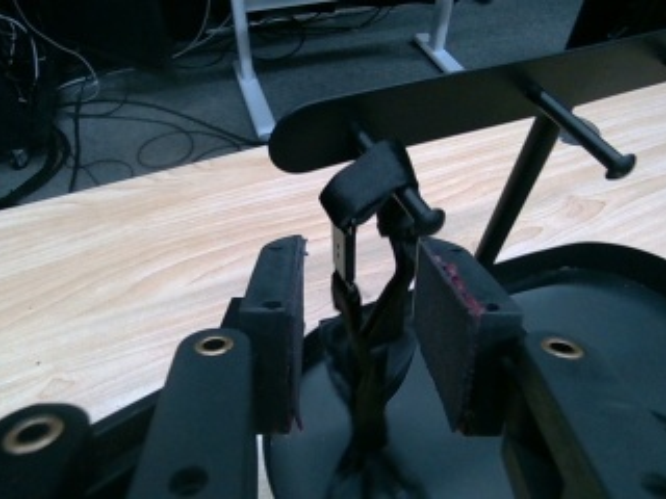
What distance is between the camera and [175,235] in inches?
13.68

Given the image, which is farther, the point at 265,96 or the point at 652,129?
the point at 265,96

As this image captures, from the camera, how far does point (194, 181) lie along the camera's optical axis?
385 millimetres

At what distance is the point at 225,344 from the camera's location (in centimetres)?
7.0

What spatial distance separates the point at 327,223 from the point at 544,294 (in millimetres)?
164

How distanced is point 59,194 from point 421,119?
4.355 feet

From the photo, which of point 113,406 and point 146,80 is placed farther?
point 146,80

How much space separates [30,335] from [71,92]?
1.528 m

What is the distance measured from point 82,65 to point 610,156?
5.910 ft

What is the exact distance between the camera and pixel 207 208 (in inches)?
14.40

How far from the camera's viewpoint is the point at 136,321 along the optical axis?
0.987 feet

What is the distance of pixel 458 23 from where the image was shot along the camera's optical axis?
72.90 inches

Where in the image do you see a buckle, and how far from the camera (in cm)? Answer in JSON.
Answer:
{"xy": [365, 196], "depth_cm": 11.9}

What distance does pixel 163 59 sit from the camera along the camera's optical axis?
1.356 metres

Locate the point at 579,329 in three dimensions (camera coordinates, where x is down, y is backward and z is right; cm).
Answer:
(5.3, -30.1, 16.1)

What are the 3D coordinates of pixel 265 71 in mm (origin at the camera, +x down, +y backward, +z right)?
(-636, -1598, -243)

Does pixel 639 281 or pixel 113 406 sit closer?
pixel 113 406

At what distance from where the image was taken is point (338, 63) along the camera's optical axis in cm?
164.7
